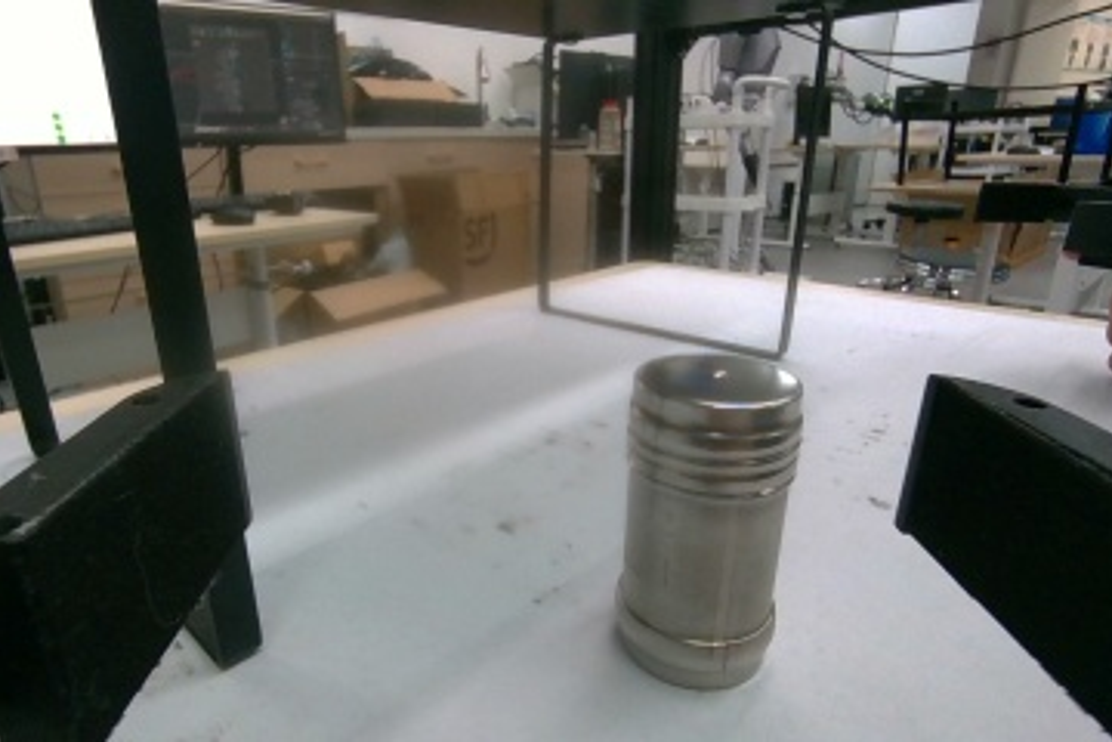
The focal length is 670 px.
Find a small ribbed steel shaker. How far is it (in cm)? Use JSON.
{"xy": [715, 425], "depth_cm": 14.9}
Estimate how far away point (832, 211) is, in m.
5.34
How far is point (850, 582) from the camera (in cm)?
21.3
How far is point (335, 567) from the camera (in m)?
0.22
